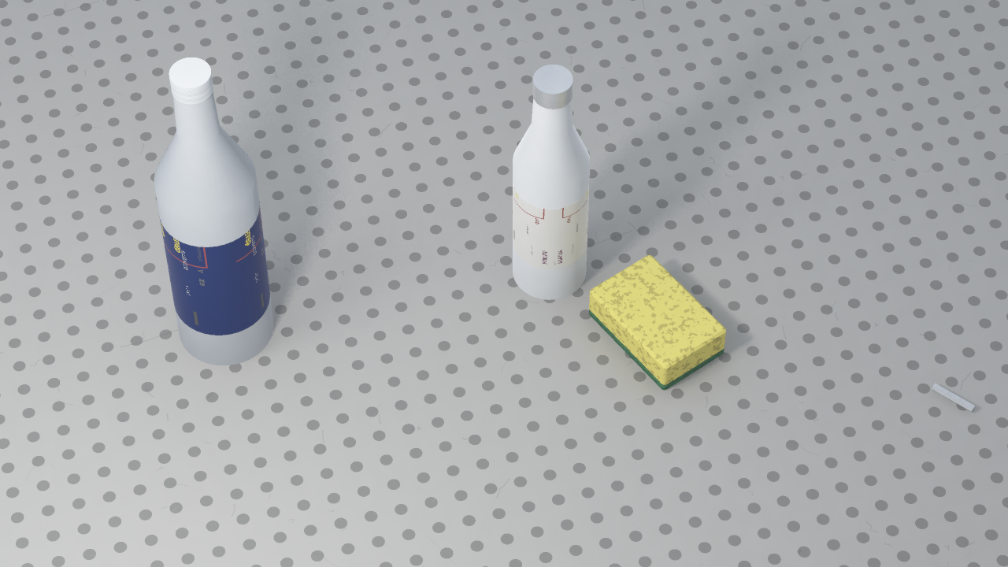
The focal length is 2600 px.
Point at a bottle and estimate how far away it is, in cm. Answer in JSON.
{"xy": [550, 193], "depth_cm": 200.4}
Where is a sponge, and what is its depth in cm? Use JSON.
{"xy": [657, 322], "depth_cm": 205.6}
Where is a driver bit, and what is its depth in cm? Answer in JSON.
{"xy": [953, 398], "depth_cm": 204.3}
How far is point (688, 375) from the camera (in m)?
2.061
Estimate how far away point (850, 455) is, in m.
2.015
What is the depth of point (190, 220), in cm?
192.8
